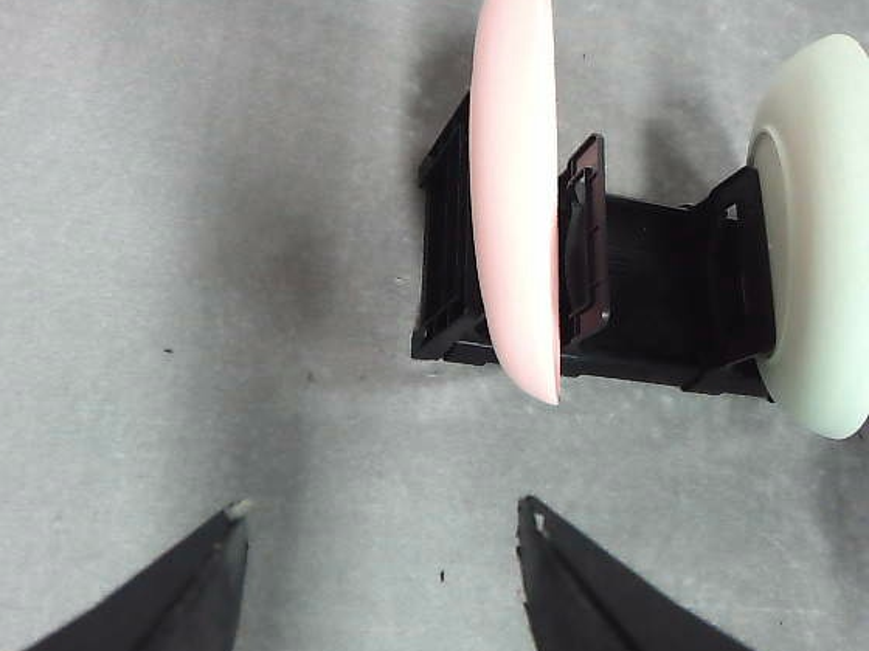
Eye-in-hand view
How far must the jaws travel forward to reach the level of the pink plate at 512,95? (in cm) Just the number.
14.9
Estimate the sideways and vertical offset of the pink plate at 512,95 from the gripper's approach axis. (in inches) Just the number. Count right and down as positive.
(1.7, -2.7)
